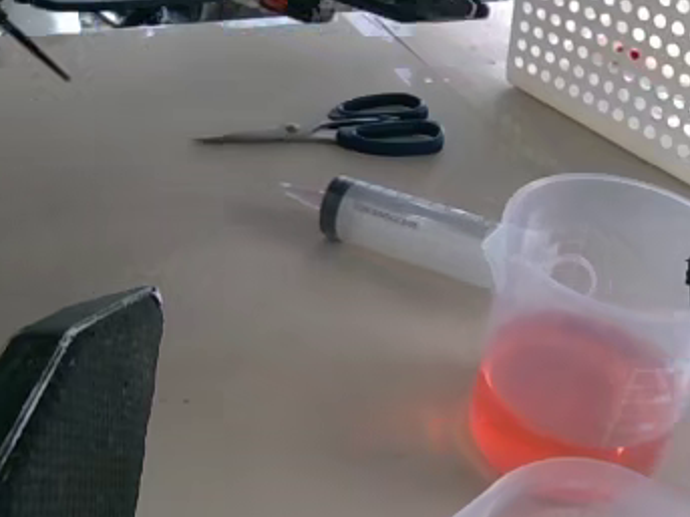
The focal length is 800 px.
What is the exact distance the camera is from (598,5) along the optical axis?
0.550 m

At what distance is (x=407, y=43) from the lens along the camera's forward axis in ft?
2.427

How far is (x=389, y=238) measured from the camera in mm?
428

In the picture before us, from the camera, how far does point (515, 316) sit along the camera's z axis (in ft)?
0.979

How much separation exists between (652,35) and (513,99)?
151 millimetres

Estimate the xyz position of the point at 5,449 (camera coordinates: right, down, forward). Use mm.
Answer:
(-27, 15, 63)

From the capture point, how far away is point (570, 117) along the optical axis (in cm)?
61.2

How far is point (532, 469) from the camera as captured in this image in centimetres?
23.8

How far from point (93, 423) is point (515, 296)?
0.234 meters

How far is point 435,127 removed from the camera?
0.572m

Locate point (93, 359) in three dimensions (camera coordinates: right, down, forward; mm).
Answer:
(-25, 10, 80)

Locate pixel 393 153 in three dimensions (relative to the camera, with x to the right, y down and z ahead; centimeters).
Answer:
(3.4, -7.2, 55.1)

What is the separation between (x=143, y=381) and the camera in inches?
3.75

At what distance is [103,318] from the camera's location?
0.084m
